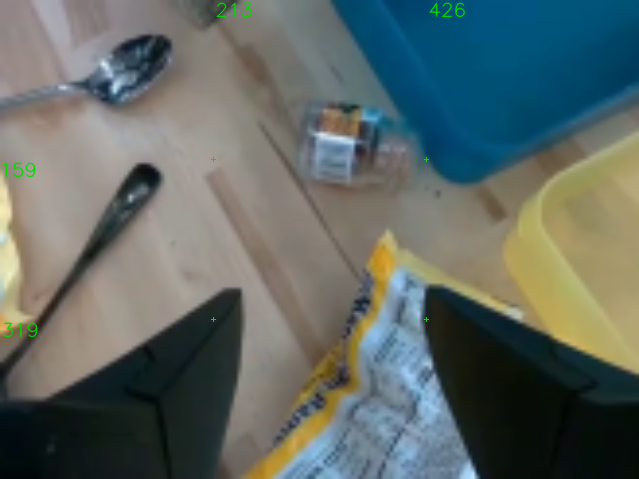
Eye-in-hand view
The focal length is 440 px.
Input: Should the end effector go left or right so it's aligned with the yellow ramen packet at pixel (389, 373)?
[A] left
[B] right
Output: [B]
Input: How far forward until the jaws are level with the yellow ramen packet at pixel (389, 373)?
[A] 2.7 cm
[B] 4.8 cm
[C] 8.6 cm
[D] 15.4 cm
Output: [B]
